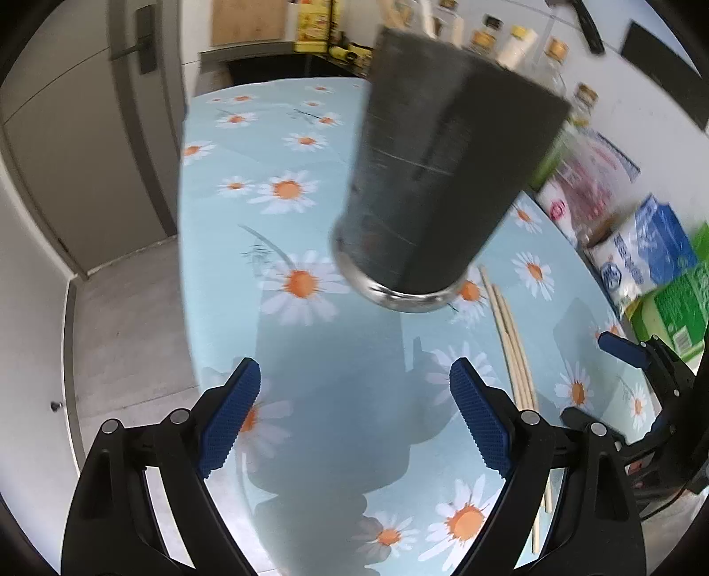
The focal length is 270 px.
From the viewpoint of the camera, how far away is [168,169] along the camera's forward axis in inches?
35.11

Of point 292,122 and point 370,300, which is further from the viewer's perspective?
point 292,122

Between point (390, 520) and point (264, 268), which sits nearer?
point (390, 520)

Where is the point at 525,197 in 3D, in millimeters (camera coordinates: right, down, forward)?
(247, -130, 321)

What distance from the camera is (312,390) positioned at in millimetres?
154

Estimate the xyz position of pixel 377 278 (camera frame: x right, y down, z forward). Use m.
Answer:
(0.016, -0.007, 0.186)

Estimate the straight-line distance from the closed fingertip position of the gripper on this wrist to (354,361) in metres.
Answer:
0.04

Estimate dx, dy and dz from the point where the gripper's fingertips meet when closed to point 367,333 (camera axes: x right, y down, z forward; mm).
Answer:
(9, -5, 49)

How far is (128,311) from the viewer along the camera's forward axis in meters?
0.97

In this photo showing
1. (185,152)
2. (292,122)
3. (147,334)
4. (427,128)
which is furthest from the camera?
(147,334)

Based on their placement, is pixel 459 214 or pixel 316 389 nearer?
pixel 459 214

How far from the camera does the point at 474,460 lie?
0.461 ft

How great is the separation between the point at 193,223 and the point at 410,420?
9.04 inches

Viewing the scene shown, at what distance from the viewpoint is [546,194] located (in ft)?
1.00

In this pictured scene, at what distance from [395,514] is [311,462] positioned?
0.199 feet

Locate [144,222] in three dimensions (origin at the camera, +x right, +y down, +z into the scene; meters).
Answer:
(-1.028, -0.325, 1.024)

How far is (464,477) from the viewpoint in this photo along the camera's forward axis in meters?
0.13

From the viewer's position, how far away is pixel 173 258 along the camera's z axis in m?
1.16

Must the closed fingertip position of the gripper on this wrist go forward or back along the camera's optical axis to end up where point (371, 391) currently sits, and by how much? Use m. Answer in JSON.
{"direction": "forward", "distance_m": 0.029}

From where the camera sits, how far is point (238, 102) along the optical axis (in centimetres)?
35.7

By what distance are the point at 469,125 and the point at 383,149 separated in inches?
1.74

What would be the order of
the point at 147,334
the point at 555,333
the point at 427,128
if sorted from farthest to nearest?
the point at 147,334 → the point at 555,333 → the point at 427,128

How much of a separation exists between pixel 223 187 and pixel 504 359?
0.966 ft

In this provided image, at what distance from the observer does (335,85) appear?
453 millimetres

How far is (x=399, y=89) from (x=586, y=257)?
383mm

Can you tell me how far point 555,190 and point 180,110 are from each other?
1153 millimetres

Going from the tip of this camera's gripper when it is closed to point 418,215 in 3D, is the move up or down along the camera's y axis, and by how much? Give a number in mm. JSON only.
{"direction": "up", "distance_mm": 72}
